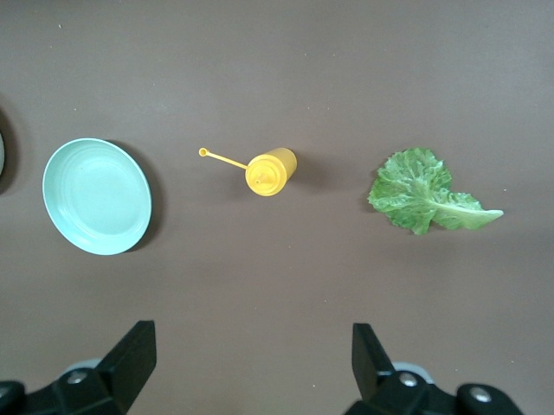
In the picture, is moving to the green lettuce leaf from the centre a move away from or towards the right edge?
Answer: towards
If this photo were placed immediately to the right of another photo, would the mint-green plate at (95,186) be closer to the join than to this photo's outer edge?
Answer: yes
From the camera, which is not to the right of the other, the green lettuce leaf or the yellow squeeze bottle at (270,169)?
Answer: the yellow squeeze bottle
